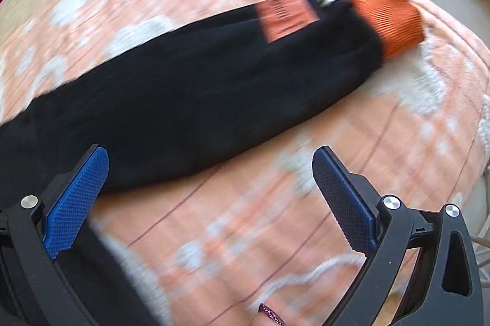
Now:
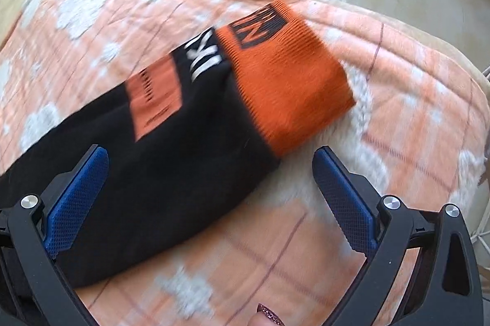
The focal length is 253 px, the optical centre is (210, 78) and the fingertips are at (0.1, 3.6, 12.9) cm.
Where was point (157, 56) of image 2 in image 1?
out of view
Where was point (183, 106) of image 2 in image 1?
[317, 21]
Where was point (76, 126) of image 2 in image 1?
[202, 29]
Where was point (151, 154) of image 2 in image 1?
[289, 49]
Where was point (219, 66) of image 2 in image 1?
[344, 0]
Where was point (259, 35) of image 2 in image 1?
out of view
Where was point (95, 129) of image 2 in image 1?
[226, 33]
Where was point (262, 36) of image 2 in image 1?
out of view
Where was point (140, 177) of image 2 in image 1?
[276, 66]
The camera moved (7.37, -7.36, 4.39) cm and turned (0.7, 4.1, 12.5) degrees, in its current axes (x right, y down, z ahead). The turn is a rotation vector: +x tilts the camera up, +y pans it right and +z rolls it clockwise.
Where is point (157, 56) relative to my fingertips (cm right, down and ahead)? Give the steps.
In image 1: out of view, so can't triangulate
Depth by eye ≈ 18.5 cm
Right of the camera = (x − centre x) × depth ÷ focal length = (157 − 210) × 18.5 ÷ 253 = -3.9 cm
Down from the camera = (y − centre y) × depth ÷ focal length = (56 − 78) × 18.5 ÷ 253 = -1.6 cm
From the fingertips = (right, down, depth) − fingertips = (-3.9, -1.6, 18.5) − (0.1, 3.6, 12.9) = (-4.0, -5.2, 5.6) cm
Would the fingertips close on that exact spot? no
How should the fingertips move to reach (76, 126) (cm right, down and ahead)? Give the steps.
In image 1: (202, 29)
Lens distortion: too large to triangulate
Depth by eye ≈ 17.8 cm
Right of the camera ≈ -10.6 cm
Down from the camera ≈ 3.8 cm
From the fingertips = (right, down, depth) − fingertips = (-10.6, 3.8, 17.8) − (0.1, 3.6, 12.9) = (-10.7, 0.2, 4.9) cm
Would the fingertips close on that exact spot? no
